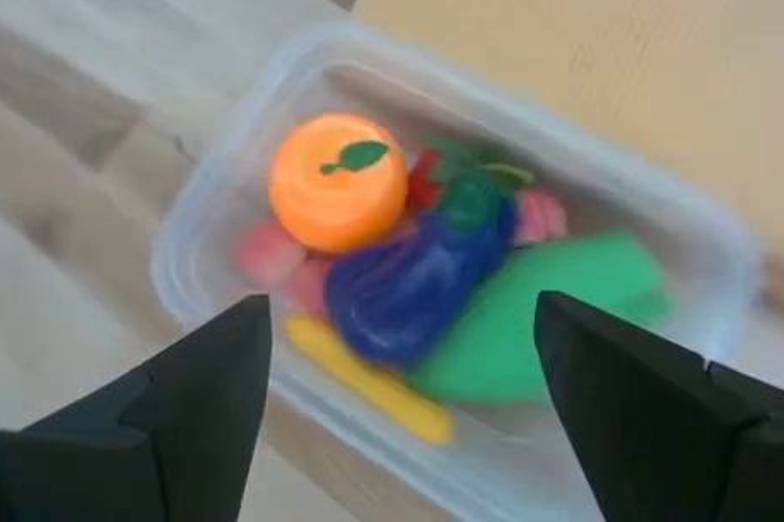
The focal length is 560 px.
required lateral move for the tupperware - Right
the red strawberry at (272, 255) distance (gripper tips) - 11.3 cm
fingers-to-tupperware vertical offset, tool frame - Down: 11.0 cm
gripper advance to level with the tupperware - 6.6 cm
